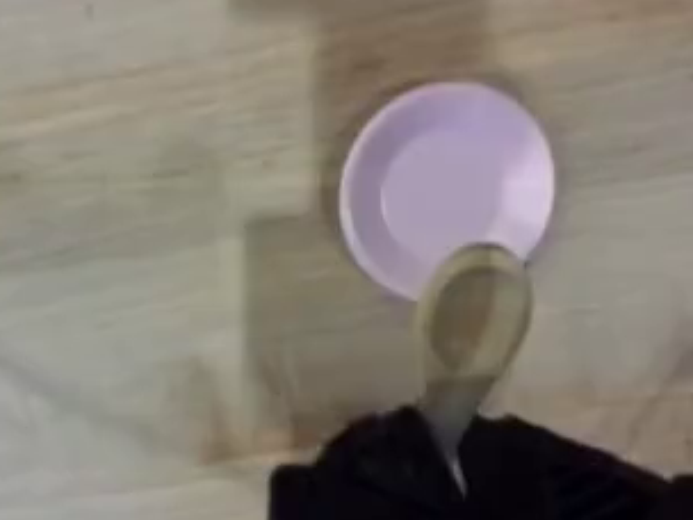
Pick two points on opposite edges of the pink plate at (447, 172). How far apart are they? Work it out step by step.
Physical span ≈ 8.0 cm
Opposite edges: (339, 224), (547, 141)
Apparent span = √((547 - 339)² + (224 - 141)²) = 224 px
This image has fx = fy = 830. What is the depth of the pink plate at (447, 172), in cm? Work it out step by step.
Distance = focal length · physical span / apparent span = 830 · 8.0 / 224 = 29.6 cm
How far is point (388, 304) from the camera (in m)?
0.330
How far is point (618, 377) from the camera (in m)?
0.343
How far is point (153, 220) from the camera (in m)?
0.317
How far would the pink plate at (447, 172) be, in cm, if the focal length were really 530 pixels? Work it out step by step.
Distance = focal length · physical span / apparent span = 530 · 8.0 / 224 = 18.9 cm
